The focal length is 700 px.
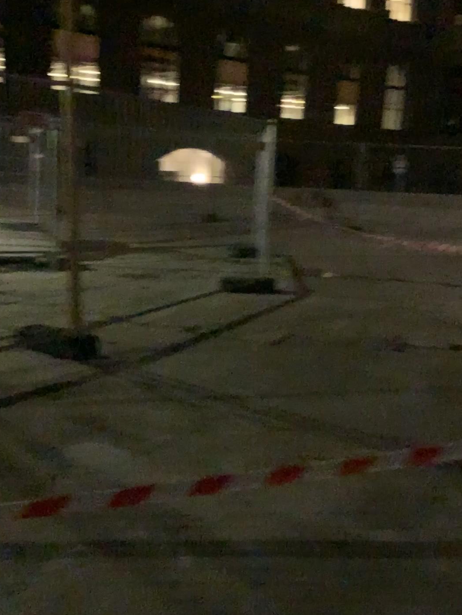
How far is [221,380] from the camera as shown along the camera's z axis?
460 cm

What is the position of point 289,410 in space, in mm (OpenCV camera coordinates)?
(349, 609, 4110)

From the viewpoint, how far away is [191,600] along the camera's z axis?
2.28 m

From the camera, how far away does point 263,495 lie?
10.1 feet

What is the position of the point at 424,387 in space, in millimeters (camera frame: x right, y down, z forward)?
(1272, 527, 4551)

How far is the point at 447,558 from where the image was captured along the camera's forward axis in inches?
102

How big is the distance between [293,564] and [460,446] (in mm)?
1539

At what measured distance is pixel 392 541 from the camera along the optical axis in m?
2.71

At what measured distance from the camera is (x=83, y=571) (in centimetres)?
244

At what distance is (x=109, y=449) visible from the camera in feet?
11.4

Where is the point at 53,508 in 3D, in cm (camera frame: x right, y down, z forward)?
(-73, 83, 289)

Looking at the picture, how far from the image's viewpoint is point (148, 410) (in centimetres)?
403

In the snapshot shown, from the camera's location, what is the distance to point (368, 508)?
2988 mm
